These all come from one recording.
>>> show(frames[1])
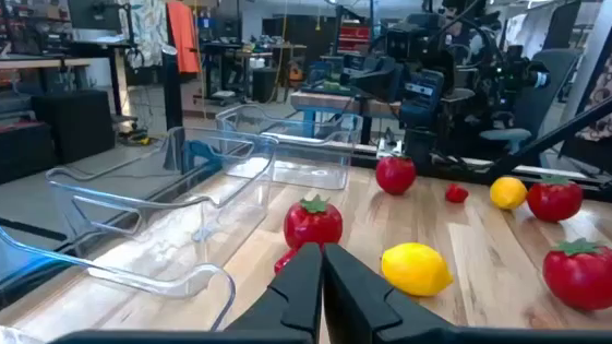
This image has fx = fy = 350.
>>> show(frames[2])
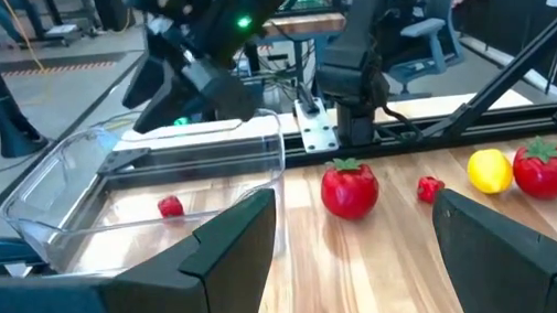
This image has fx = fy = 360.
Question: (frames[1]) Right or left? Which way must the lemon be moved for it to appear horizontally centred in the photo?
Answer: left

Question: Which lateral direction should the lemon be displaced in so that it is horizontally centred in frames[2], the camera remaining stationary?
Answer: left

